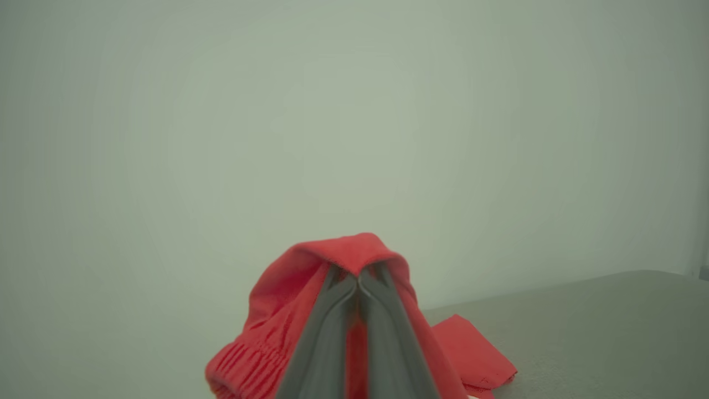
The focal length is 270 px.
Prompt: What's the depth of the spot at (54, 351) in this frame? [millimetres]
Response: 689 mm

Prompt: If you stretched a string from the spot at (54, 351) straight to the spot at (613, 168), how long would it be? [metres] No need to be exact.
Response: 1.76 m

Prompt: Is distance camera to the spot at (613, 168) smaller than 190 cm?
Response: Yes

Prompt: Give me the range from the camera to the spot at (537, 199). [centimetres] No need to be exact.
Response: 83 cm

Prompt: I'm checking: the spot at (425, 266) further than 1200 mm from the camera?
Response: No

